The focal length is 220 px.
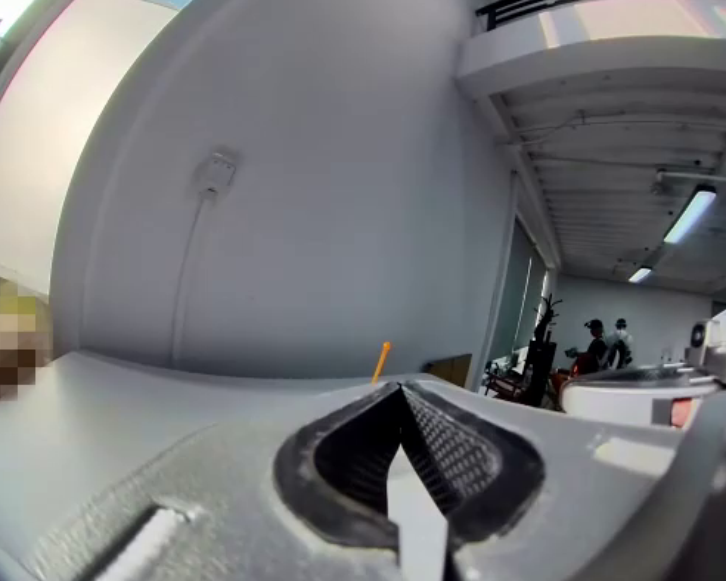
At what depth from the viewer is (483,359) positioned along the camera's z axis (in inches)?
64.00

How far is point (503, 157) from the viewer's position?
140.2 cm

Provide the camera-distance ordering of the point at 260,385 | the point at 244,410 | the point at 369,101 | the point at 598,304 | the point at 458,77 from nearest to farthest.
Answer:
the point at 244,410 < the point at 260,385 < the point at 369,101 < the point at 458,77 < the point at 598,304

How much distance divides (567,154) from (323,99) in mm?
2042

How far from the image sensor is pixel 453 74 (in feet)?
2.922

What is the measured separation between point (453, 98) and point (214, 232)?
134.3 centimetres

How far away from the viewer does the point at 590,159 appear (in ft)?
3.616

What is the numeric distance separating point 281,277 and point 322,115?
0.529m

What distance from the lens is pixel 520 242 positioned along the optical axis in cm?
231.4

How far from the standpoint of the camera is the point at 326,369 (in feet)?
2.558

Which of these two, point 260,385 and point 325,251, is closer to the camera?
point 260,385

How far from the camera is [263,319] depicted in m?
0.635

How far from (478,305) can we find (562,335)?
12.226ft

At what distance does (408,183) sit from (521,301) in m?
2.911

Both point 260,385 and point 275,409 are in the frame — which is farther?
point 260,385

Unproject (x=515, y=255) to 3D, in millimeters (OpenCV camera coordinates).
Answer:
(1843, -415, 2277)

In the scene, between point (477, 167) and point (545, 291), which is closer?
point (477, 167)

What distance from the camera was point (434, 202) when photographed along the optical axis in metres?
0.974

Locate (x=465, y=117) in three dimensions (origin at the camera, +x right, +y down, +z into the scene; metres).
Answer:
(0.578, -1.046, 1.013)

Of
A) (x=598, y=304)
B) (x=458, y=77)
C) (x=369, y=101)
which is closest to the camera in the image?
(x=369, y=101)

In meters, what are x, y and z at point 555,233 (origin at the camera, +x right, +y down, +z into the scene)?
(2.987, -0.882, 2.617)

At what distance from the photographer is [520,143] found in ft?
3.963

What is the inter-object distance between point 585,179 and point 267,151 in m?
2.624
